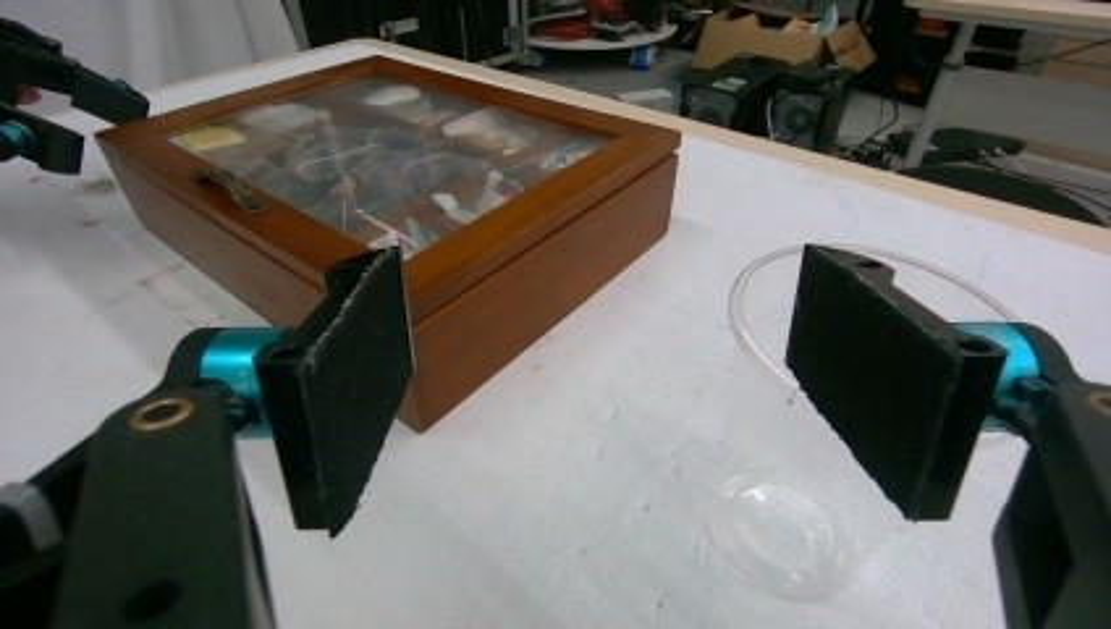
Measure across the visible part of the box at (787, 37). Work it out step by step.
Real span ≈ 62.4 cm
Edge pixels: (703, 36), (863, 38)
Span in pixels = √((863 − 703)² + (38 − 36)²) = 160 px
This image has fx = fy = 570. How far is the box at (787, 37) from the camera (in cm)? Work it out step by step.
Distance = focal length × real span ÷ span in pixels = 570 × 62.4 ÷ 160 = 222.3 cm
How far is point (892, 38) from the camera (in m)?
2.33
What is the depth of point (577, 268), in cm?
27.1
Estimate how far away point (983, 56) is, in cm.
216.7
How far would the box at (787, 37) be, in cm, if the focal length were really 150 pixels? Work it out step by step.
Distance = focal length × real span ÷ span in pixels = 150 × 62.4 ÷ 160 = 58.5 cm
